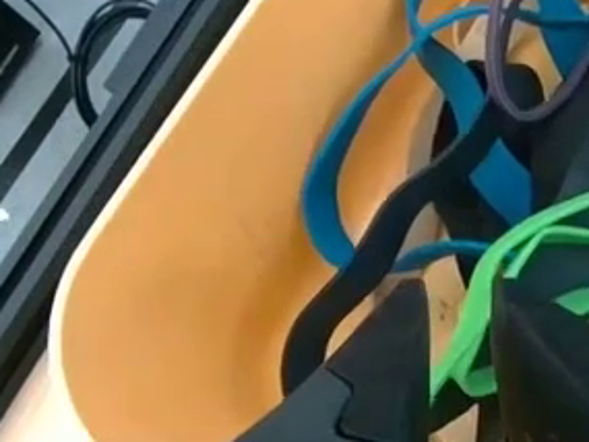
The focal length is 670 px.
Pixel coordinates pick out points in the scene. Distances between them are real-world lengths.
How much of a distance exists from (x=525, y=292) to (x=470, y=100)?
8.6 cm

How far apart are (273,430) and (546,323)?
4.0 cm

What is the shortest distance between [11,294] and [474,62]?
6.84 inches

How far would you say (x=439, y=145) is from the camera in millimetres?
191

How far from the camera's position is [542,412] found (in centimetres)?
7.8

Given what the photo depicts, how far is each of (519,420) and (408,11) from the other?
0.137 meters

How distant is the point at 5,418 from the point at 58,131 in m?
1.416

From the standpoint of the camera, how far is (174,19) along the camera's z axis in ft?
0.858

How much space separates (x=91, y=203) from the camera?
24.5cm

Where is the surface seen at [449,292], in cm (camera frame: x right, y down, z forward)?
(4.1, 1.9, 17.5)

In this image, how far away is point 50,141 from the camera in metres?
1.562

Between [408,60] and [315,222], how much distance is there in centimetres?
5.7

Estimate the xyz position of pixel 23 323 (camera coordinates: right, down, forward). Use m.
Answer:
(-0.088, 0.033, 0.238)

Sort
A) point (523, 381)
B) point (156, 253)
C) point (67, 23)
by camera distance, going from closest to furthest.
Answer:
point (523, 381) < point (156, 253) < point (67, 23)

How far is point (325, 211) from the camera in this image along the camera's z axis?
19.7cm

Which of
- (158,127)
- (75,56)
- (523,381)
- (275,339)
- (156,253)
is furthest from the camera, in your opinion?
(75,56)

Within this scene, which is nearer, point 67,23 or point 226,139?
point 226,139

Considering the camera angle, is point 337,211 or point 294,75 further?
point 337,211

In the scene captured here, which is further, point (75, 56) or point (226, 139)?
point (75, 56)

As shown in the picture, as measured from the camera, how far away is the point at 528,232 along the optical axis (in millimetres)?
133

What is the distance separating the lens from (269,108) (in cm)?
17.6

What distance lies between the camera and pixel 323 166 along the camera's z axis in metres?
0.194

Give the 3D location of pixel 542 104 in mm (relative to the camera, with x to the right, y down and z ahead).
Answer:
(60, -28, 154)
